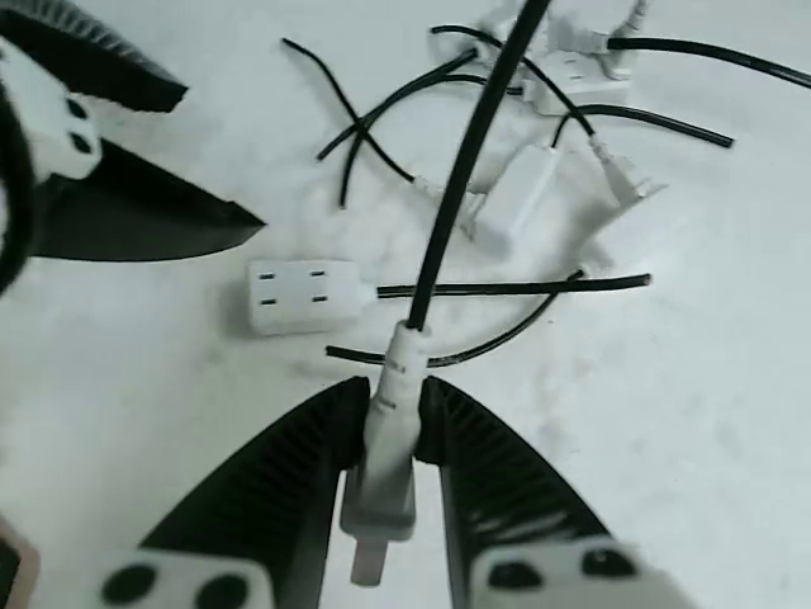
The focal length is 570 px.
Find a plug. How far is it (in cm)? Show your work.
Pixel: (297, 297)
Edge pixels: (249, 297), (375, 297)
Apparent size = 375 - 249 = 126 px
True size: about 5.6 cm
Depth = focal length * true size / apparent size = 570 * 5.6 / 126 = 25.3 cm
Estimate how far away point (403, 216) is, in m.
0.28
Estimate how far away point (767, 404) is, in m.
0.25
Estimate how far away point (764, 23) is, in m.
0.35
